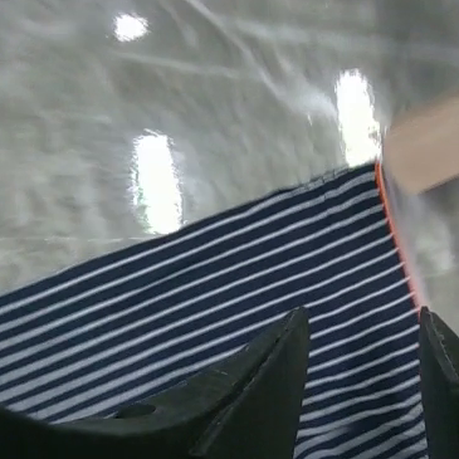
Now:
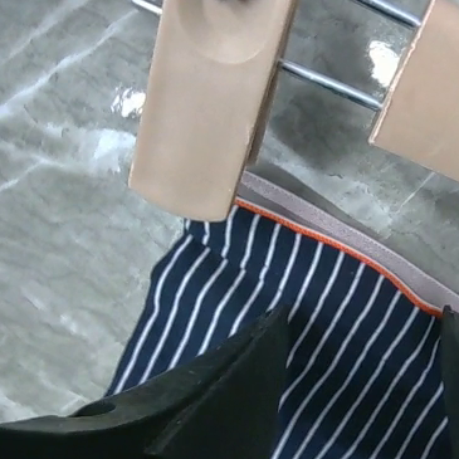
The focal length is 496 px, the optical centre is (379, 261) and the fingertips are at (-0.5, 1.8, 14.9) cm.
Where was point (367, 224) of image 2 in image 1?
[434, 259]
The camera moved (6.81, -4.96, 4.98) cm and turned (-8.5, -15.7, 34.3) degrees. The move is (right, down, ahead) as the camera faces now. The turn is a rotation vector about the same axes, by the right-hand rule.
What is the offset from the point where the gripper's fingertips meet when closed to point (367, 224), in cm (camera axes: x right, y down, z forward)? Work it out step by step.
In image 1: (434, 259)
Lens distortion: small
With the camera's turn undone = (434, 259) rotated by (8.5, 15.7, -34.3) degrees = (539, 111)
Shift in x = 539 - 367 = 172 px
Pixels from centre = 539 - 379 = 160 px
Depth = (focal length · move right - pixels from centre · move ahead) / shift = (496 · 6.81 - 160 · 4.98) / 172 = (3377.76 - 796.8) / 172 = 2580.96 / 172 = 15.0 cm
Right of the camera = (x - centre x) · depth / focal length = (367 - 379) · 15.0 / 496 = -0.4 cm
Down from the camera = (y - centre y) · depth / focal length = (224 - 261) · 15.0 / 496 = -1.1 cm
From the fingertips = (right, down, depth) - fingertips = (-0.4, -1.1, 15.0) - (-0.5, 1.8, 14.9) = (0.1, -2.9, 0.1) cm
Would closing now pinch that exact spot? no
